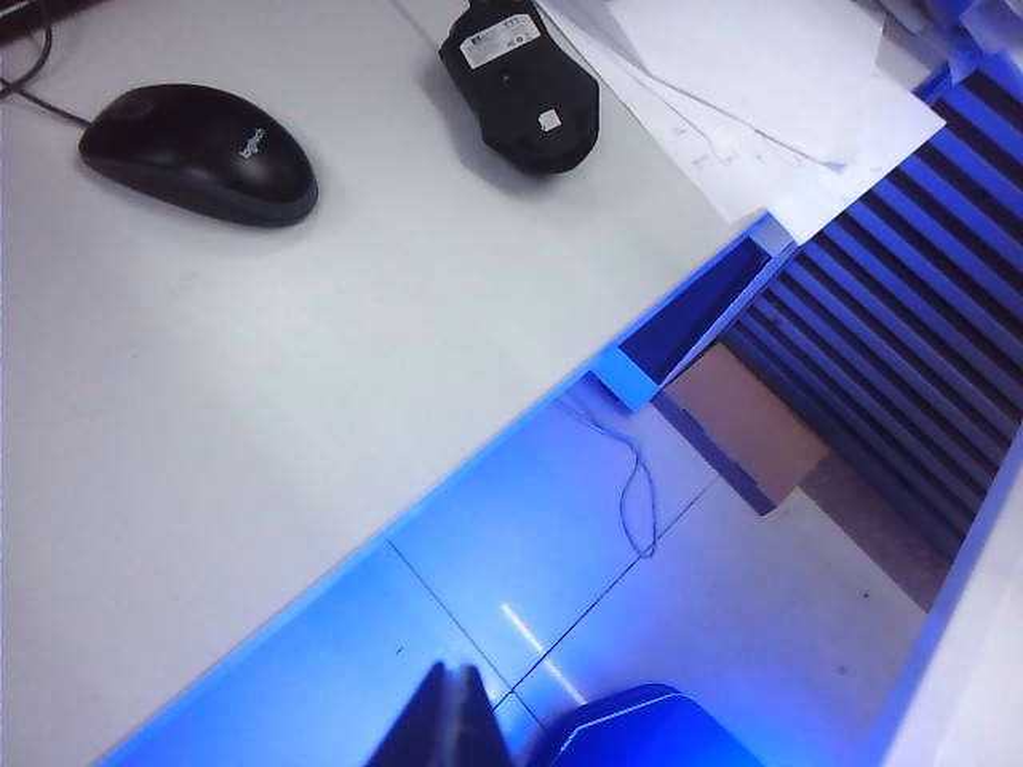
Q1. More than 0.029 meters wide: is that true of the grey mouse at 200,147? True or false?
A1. true

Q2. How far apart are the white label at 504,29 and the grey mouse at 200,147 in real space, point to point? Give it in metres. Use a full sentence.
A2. The straight-line distance between the white label at 504,29 and the grey mouse at 200,147 is 0.179 meters.

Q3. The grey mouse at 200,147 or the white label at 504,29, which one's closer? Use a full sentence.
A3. The white label at 504,29 and the grey mouse at 200,147 differ in depth, and the closer of them is the grey mouse.

